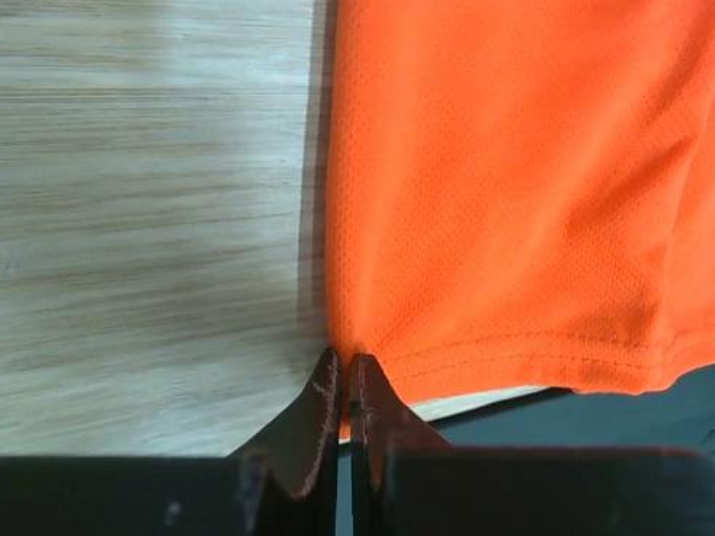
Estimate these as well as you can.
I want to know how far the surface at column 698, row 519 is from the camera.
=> The surface at column 698, row 519 sits about 3.1 cm away.
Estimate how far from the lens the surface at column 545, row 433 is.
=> Roughly 20.3 cm.
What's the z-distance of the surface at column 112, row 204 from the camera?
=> It's roughly 11.3 cm from the lens.
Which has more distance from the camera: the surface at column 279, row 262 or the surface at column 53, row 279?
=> I'd go with the surface at column 279, row 262.
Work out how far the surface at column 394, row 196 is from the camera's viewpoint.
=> I'd estimate 13.5 cm.
